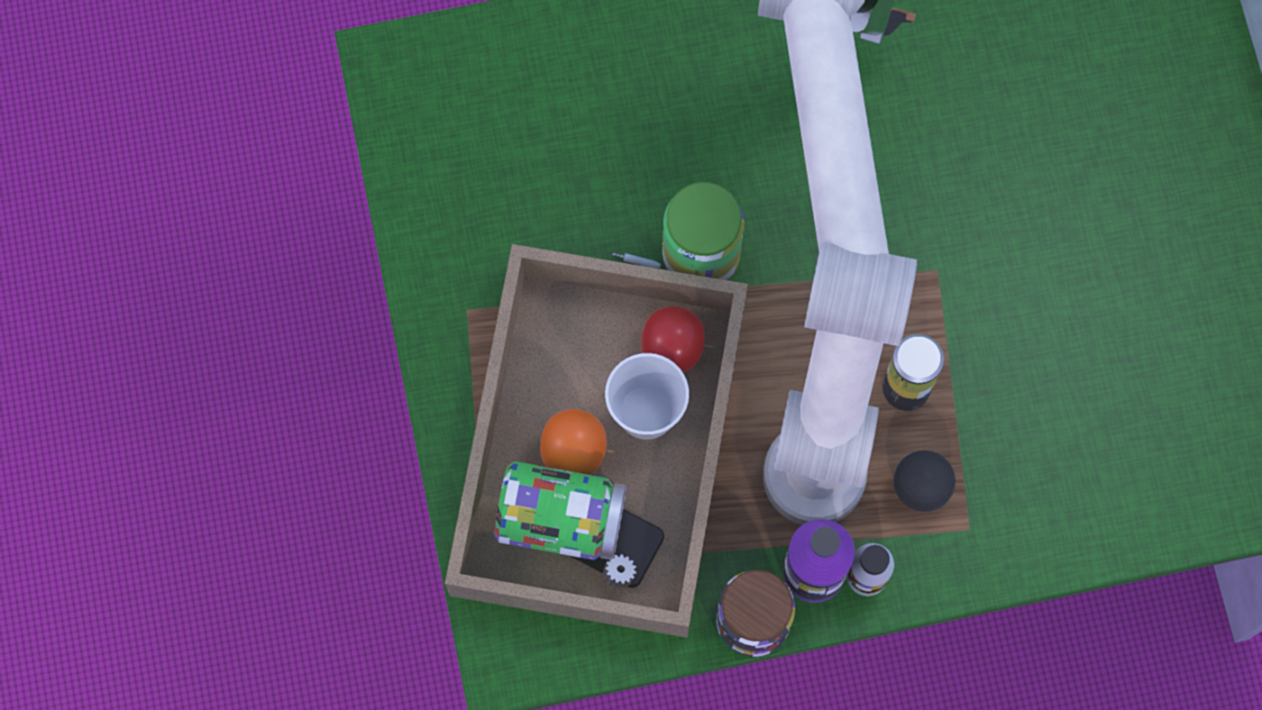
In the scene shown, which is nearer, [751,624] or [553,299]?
[751,624]

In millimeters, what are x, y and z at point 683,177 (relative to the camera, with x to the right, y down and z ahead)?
(59, -200, 2941)

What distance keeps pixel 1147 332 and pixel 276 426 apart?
133.4 centimetres

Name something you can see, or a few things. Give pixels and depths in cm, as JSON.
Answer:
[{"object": "ball", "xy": [924, 480], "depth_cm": 278.4}, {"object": "plug", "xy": [638, 260], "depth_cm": 290.7}]

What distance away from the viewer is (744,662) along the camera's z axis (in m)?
2.808

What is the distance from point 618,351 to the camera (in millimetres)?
2886

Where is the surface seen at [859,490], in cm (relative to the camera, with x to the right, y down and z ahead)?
(24.6, 14.6, 281.2)

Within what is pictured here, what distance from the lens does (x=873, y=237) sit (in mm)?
2487

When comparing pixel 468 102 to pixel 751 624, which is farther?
pixel 468 102

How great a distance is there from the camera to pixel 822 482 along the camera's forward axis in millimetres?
2727

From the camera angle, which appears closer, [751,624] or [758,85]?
[751,624]

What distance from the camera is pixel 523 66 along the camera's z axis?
2.976 metres

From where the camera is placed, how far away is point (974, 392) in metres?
2.877

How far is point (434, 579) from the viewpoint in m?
3.622

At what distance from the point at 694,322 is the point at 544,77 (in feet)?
1.168

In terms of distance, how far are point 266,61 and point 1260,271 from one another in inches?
61.79

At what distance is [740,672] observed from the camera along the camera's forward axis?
11.772 feet

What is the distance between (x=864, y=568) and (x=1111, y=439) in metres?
0.338
